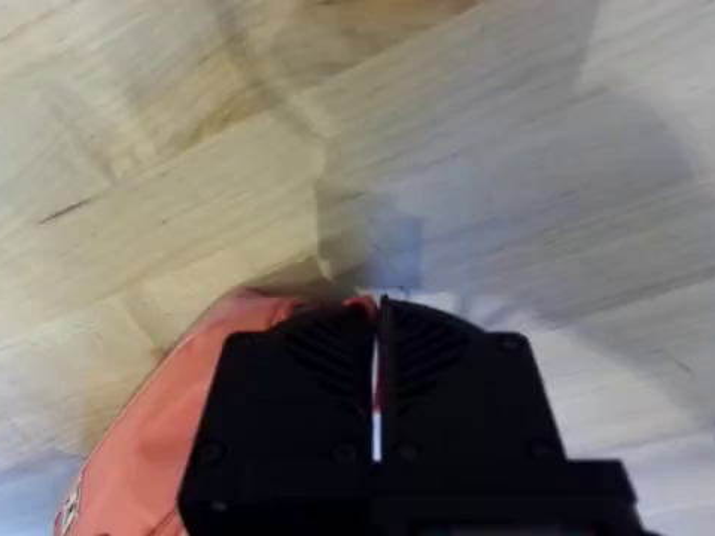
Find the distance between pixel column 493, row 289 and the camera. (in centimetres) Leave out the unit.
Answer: 23.7
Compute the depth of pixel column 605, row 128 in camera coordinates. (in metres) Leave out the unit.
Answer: 0.195
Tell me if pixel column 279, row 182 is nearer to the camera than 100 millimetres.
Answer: No.
